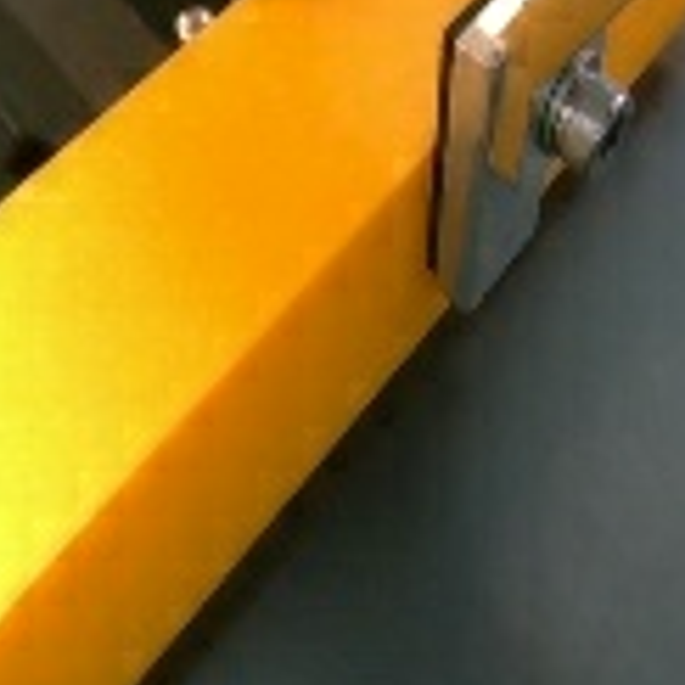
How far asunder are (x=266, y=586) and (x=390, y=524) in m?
0.02

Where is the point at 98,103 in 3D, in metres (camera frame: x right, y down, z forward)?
(-0.054, -0.040, 0.192)

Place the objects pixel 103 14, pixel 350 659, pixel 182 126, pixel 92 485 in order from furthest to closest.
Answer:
pixel 103 14, pixel 350 659, pixel 182 126, pixel 92 485

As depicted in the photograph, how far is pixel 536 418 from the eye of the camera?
0.537 feet

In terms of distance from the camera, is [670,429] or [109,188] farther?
[670,429]

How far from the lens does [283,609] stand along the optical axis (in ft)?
0.48

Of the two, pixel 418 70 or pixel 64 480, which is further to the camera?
pixel 418 70

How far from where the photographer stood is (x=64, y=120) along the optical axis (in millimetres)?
168

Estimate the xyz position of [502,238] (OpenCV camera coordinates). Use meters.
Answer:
(0.023, -0.011, 0.124)

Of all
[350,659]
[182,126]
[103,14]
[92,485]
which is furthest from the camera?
[103,14]

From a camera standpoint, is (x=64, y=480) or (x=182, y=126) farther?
(x=182, y=126)

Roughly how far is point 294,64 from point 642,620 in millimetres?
88

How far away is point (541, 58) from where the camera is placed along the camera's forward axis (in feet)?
0.34

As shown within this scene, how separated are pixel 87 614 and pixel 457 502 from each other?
74mm

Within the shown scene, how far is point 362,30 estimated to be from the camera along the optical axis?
0.412 feet

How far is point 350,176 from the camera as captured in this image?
0.373ft

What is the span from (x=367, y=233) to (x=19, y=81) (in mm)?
89

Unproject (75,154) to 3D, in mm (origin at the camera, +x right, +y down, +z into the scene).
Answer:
(-35, -19, 116)

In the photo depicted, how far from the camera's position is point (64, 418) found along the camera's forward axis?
9.9 centimetres

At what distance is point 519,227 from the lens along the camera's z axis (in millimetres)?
126

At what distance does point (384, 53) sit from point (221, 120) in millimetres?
24

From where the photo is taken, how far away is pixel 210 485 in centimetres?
11.1

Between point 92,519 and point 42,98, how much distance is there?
93 mm
